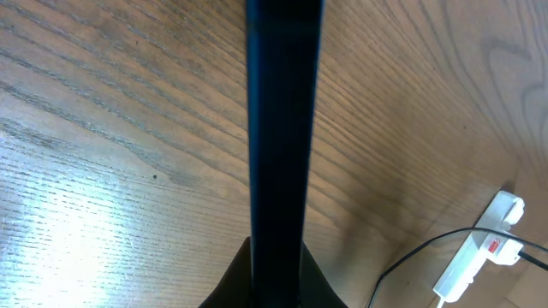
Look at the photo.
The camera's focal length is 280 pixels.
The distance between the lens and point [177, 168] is 191 mm.
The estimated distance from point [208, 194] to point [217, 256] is 62 mm.
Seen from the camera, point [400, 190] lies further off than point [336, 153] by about 68 mm.
